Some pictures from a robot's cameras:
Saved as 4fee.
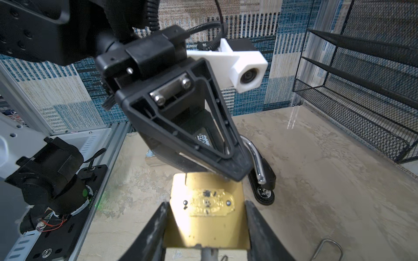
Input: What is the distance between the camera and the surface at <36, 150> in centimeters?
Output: Around 23.7 cm
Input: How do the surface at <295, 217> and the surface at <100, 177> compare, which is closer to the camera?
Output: The surface at <295, 217>
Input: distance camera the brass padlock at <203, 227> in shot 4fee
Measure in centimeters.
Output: Around 7.9 cm
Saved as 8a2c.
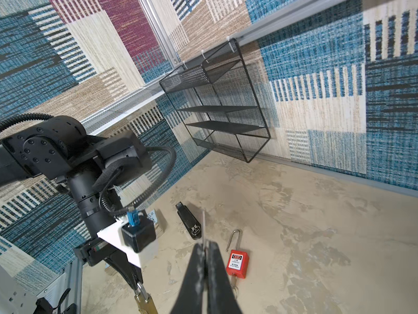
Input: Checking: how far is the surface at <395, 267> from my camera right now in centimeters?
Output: Around 29.5 cm
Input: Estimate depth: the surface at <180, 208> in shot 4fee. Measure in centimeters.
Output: Around 8.5 cm
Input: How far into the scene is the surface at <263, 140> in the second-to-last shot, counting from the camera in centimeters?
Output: Around 46.0 cm
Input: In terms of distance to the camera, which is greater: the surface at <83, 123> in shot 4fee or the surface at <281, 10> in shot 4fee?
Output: The surface at <83, 123> in shot 4fee
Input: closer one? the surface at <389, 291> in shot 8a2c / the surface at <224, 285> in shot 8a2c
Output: The surface at <224, 285> in shot 8a2c
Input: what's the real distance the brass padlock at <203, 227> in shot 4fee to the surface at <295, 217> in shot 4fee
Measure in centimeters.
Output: Around 29.4 cm
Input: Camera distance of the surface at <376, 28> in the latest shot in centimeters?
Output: Around 29.5 cm
